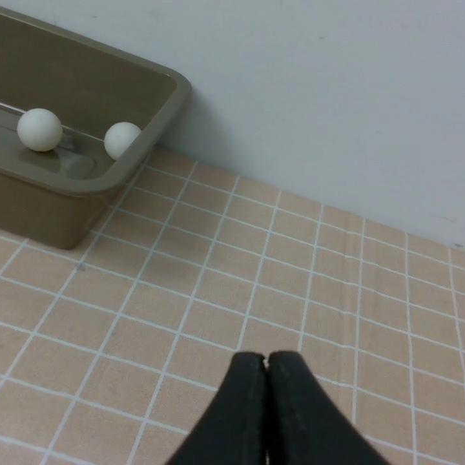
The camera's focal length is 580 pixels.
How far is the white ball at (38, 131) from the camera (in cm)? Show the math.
Real span: about 4.0 cm
Opposite edges: (25, 145), (55, 115)
Span in the image = sqrt((55 - 25)^2 + (145 - 115)^2) = 42 px
Distance from the camera = focal length * real span / span in the image = 580 * 4.0 / 42 = 55.2 cm
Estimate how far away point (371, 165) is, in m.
0.603
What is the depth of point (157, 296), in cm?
47.5
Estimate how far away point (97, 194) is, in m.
0.412
